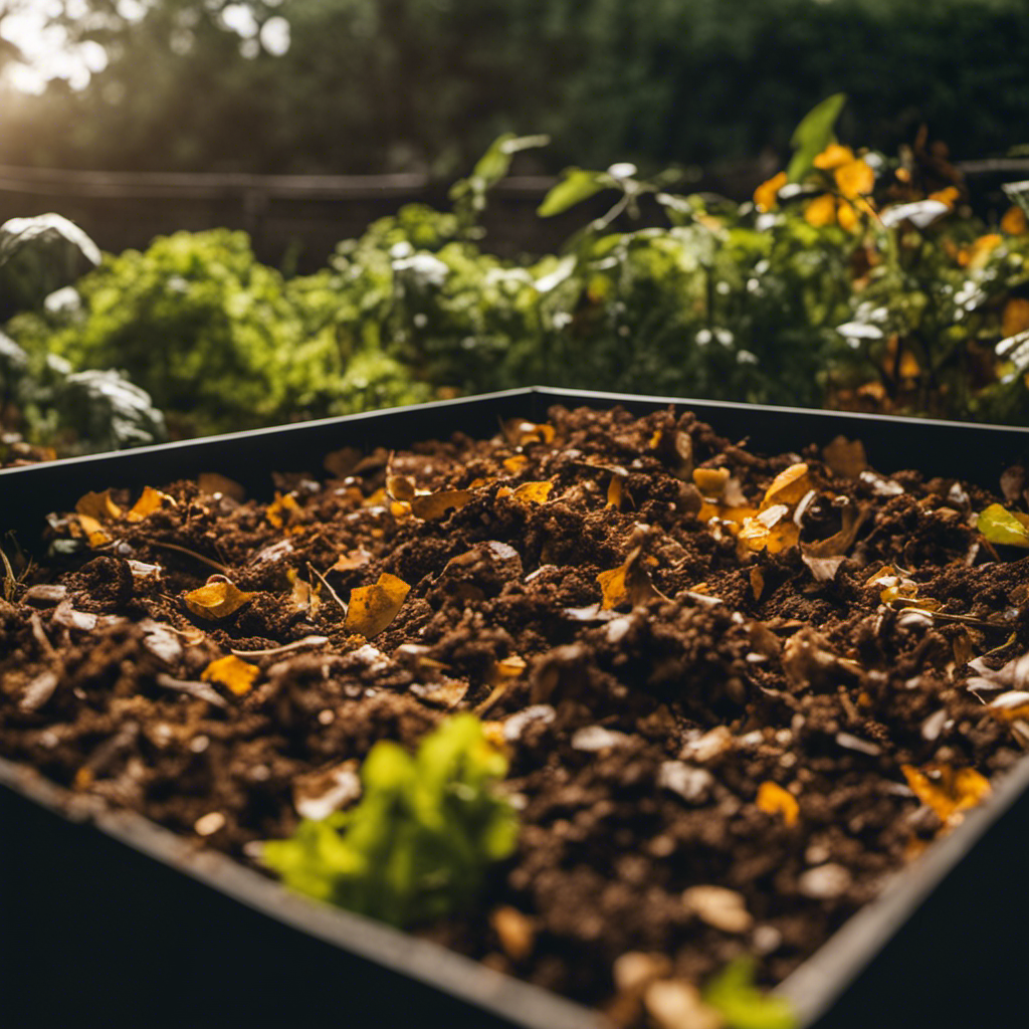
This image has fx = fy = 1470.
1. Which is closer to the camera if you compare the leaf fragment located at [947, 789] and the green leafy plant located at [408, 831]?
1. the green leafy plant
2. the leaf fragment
1
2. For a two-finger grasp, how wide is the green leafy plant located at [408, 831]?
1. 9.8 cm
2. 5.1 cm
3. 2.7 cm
1
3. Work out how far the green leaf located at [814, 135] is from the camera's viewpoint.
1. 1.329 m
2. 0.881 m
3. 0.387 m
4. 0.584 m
1
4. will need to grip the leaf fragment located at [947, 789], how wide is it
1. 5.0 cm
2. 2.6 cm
2
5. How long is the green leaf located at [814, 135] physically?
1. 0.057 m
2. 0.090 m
2
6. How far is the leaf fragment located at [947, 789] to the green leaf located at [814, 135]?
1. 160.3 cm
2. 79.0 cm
2
